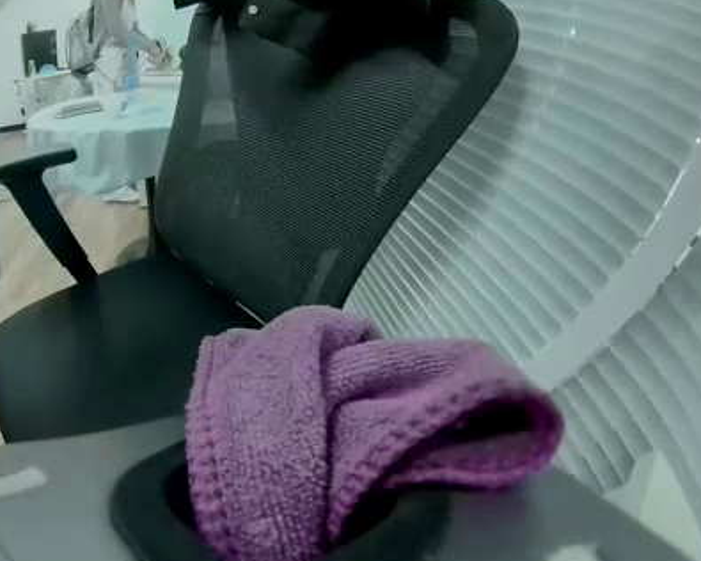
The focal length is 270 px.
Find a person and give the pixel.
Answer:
[118,7]

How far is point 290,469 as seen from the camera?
0.05 meters

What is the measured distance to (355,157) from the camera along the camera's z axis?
0.979ft

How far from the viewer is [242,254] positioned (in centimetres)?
40.6

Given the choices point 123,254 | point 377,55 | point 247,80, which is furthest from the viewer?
point 123,254

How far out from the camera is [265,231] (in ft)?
1.23

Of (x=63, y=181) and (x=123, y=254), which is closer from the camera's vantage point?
(x=63, y=181)

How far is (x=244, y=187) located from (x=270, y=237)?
9.0 cm

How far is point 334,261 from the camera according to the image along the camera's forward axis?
0.34m

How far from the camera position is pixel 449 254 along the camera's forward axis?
15.20 inches

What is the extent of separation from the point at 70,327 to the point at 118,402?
18.5 centimetres

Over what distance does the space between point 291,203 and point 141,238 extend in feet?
4.52

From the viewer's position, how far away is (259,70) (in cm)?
30.5

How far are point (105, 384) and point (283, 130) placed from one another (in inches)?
18.23

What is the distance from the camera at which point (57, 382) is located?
24.7cm

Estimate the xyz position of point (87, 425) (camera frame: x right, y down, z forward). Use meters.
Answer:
(-0.350, 0.213, 0.237)

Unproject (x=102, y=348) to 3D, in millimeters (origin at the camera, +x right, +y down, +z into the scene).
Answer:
(-402, 122, 321)

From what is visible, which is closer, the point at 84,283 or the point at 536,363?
the point at 536,363
